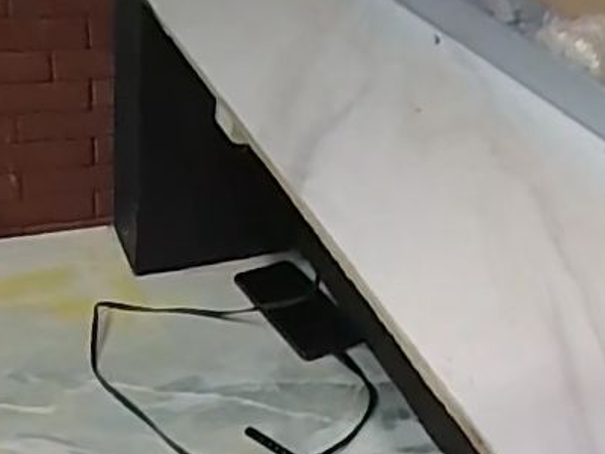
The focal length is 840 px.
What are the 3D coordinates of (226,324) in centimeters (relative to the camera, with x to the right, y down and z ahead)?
(-7.9, 10.1, 87.3)

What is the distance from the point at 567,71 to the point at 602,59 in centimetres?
2.6

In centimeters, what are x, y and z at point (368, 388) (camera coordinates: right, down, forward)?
(6.3, 15.5, 81.4)

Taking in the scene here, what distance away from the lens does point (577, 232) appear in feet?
1.61

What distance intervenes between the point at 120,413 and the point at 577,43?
493 millimetres

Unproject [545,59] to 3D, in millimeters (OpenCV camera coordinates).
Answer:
(186, -128, 644)

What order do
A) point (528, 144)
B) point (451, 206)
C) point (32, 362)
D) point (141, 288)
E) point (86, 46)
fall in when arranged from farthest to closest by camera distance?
point (86, 46), point (141, 288), point (32, 362), point (528, 144), point (451, 206)

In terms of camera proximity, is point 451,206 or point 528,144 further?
point 528,144

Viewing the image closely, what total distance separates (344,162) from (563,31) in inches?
8.92

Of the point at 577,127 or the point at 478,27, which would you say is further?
the point at 478,27

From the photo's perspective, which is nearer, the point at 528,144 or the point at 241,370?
the point at 528,144

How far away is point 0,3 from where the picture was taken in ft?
5.24

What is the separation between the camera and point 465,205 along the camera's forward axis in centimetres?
51.5

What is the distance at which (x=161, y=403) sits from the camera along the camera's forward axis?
2.547 ft

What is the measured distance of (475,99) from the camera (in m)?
0.64

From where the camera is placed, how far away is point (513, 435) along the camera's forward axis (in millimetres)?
347

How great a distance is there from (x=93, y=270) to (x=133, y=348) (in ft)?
0.49

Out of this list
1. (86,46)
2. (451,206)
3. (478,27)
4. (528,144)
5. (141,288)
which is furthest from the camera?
(86,46)

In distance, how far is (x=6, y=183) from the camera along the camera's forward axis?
5.794 ft

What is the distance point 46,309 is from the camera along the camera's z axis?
87.3 centimetres

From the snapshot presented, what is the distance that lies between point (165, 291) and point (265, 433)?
218 millimetres

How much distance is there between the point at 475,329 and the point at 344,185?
0.13 m

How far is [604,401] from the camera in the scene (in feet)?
1.22
